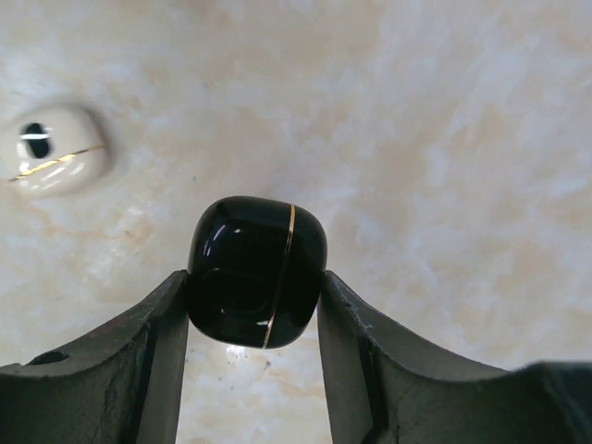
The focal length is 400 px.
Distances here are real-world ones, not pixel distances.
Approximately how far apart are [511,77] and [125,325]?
0.260m

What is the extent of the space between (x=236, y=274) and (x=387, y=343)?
0.177 feet

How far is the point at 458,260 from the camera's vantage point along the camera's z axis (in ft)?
0.869

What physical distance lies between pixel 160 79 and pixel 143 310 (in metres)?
0.168

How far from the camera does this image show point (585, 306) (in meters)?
0.282

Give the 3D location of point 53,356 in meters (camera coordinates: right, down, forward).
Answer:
(-0.046, 0.025, 0.071)

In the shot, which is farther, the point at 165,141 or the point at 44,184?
the point at 165,141

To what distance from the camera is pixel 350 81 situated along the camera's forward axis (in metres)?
0.239

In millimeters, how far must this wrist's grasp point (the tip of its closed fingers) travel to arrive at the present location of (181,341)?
39

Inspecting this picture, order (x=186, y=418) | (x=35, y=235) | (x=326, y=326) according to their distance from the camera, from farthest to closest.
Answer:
1. (x=186, y=418)
2. (x=35, y=235)
3. (x=326, y=326)

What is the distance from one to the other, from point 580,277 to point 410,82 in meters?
0.174

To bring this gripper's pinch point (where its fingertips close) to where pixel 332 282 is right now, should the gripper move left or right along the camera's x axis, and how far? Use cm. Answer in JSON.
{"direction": "right", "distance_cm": 2.7}

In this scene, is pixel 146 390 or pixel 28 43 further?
pixel 28 43

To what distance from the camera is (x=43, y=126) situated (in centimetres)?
19.9

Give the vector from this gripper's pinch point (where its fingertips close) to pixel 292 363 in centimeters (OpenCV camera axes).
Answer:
(1.3, 7.1, 11.3)

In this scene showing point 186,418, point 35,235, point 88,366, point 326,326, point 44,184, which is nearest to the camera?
point 88,366

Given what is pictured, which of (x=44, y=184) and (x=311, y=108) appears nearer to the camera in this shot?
(x=44, y=184)

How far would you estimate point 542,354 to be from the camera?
0.930ft

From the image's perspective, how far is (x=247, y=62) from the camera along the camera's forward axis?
9.05 inches

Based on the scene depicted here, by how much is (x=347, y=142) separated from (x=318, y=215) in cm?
4.7

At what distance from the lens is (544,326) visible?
280mm

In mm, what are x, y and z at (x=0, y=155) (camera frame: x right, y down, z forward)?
(-159, -36, 202)

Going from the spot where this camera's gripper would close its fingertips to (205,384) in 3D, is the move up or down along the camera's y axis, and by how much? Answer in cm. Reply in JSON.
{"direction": "down", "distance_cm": 8.4}

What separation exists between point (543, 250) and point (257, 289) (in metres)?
0.228

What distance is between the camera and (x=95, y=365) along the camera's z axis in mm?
63

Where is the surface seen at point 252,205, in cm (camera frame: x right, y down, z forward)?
(-1.4, -0.5, 12.4)

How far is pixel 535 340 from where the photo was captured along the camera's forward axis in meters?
0.281
